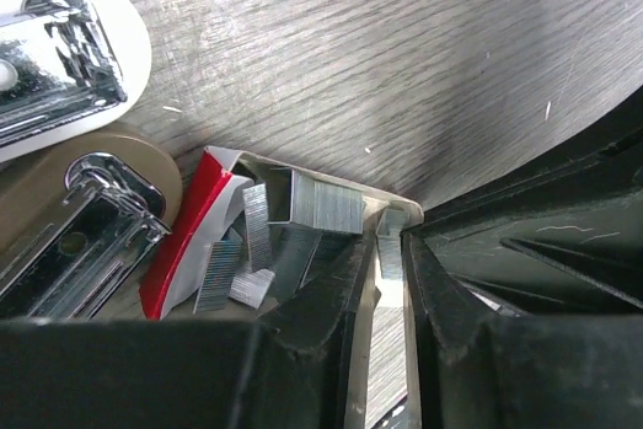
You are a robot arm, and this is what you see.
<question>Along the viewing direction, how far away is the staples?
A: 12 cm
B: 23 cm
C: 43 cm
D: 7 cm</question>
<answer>A: 12 cm</answer>
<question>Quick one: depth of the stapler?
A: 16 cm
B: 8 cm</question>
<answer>B: 8 cm</answer>
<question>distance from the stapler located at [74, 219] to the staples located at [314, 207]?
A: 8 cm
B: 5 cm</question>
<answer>B: 5 cm</answer>
